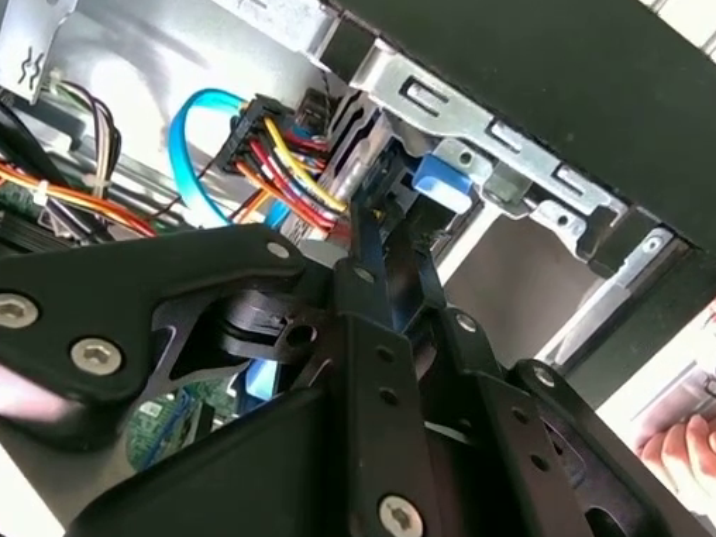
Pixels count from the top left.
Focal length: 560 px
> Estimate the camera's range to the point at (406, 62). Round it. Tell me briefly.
That's 13 cm.
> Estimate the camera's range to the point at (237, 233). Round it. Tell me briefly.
That's 11 cm.
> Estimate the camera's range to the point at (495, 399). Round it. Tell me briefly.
That's 10 cm.
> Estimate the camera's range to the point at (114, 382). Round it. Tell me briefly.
That's 7 cm.
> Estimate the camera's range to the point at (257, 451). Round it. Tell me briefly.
That's 7 cm.
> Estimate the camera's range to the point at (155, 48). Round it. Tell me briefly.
That's 28 cm.
